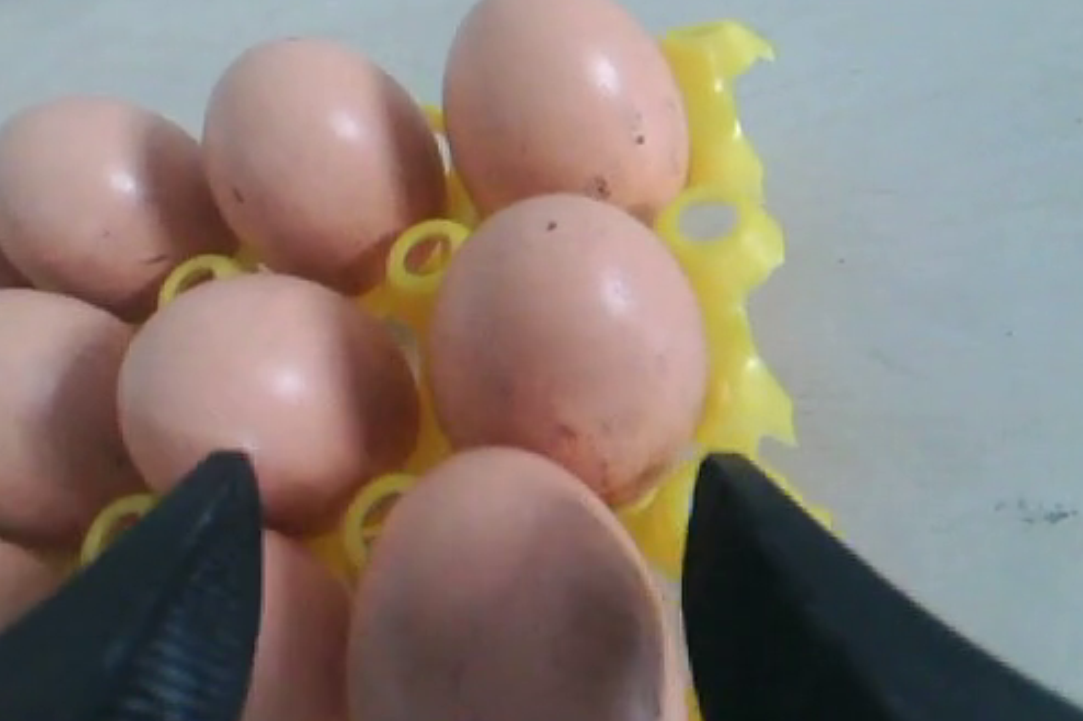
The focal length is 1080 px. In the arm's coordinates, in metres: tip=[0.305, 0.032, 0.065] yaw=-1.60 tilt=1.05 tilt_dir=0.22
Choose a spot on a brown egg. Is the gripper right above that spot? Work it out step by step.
Brown egg: pixel (507, 660)
Going straight down, the gripper lands at: (495, 541)
Error right in the picture: about 0.000 m
Error up in the picture: about -0.013 m
Picture right, in the arm's axes = (cos(yaw), sin(yaw)) = (cos(-1.60), sin(-1.60)) = (-0.029, -1.000)
Picture up, in the arm's axes = (-sin(yaw), cos(yaw)) = (1.000, -0.029)
Move = error right * picture right + error up * picture up = 0.000 * (-0.029, -1.000) + (-0.013) * (1.000, -0.029) = (-0.013, 0.000) m
New position = tip + move = (0.305, 0.032) + (-0.013, 0.000) = (0.292, 0.032) m
Length of the move = sqrt((-0.013)^2 + 0.000^2) = 0.013 m
Lined up (within 0.02 m)? 0.013 < 0.02, so yes
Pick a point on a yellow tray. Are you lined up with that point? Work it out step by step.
Yellow tray: pixel (728, 231)
Going straight down, the gripper lands at: (495, 541)
Error right in the picture: about 0.028 m
Error up in the picture: about 0.060 m
Picture right, in the arm's axes = (cos(yaw), sin(yaw)) = (cos(-1.60), sin(-1.60)) = (-0.029, -1.000)
Picture up, in the arm's axes = (-sin(yaw), cos(yaw)) = (1.000, -0.029)
Move = error right * picture right + error up * picture up = 0.028 * (-0.029, -1.000) + 0.060 * (1.000, -0.029) = (0.059, -0.030) m
New position = tip + move = (0.305, 0.032) + (0.059, -0.030) = (0.364, 0.002) m
Length of the move = sqrt(0.059^2 + (-0.030)^2) = 0.066 m
Lined up (within 0.02 m)? 0.066 >= 0.02, so no
